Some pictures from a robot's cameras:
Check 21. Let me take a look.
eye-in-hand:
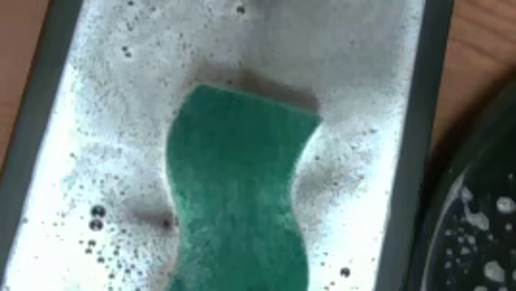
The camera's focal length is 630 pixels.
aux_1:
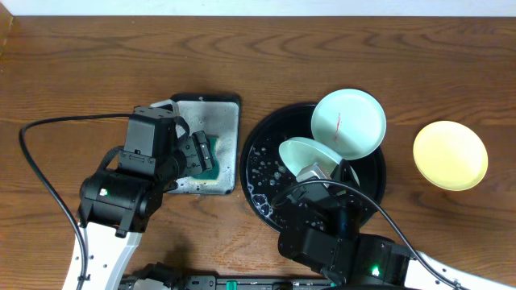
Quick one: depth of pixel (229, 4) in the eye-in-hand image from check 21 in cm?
34 centimetres.
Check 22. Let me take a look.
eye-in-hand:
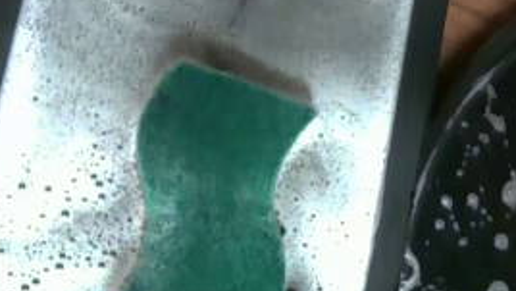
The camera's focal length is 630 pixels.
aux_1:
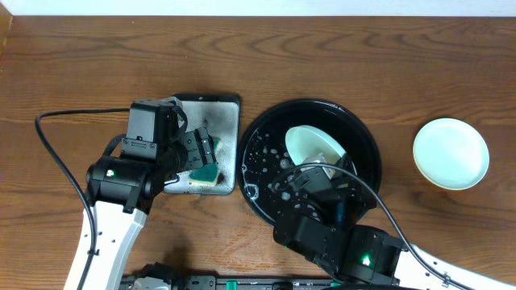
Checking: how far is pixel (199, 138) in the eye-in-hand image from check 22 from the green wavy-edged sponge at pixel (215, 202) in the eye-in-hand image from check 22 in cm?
3 centimetres.
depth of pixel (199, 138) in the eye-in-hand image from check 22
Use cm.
26 centimetres.
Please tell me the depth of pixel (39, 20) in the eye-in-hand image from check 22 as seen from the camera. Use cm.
28 centimetres.
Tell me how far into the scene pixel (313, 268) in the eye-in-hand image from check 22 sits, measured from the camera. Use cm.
29 centimetres.
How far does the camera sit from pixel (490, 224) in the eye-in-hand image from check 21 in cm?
33 centimetres.
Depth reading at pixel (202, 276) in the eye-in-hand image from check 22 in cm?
26 centimetres.
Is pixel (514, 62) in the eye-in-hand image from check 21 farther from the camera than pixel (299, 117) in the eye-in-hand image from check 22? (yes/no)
Yes.
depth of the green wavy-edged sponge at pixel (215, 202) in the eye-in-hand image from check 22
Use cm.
26 centimetres.
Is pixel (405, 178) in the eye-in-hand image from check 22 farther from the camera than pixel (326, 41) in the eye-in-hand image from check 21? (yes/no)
No.
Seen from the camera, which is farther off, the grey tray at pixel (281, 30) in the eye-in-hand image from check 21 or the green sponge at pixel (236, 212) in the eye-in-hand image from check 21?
The grey tray.
